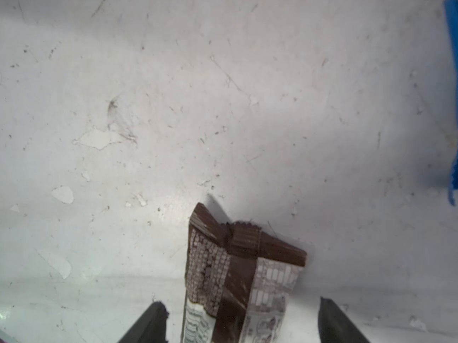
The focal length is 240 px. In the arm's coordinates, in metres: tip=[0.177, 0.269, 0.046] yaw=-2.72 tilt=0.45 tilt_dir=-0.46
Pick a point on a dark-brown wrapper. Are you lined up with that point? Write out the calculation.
Dark-brown wrapper: pixel (227, 294)
Spot straight below the gripper: (243, 296)
Error right in the picture ~ -0.006 m
Error up in the picture ~ 0.001 m
Picture right, in the arm's axes = (cos(yaw), sin(yaw)) = (cos(-2.72), sin(-2.72)) = (-0.912, -0.409)
Picture up, in the arm's axes = (-sin(yaw), cos(yaw)) = (0.409, -0.912)
Move = error right * picture right + error up * picture up = -0.006 * (-0.912, -0.409) + 0.001 * (0.409, -0.912) = (0.006, 0.002) m
New position = tip + move = (0.177, 0.269) + (0.006, 0.002) = (0.183, 0.271) m
Distance to move = sqrt(0.006**2 + 0.002**2) = 0.006 m
Lined up (within 0.02 m)? 0.006 < 0.02, so yes
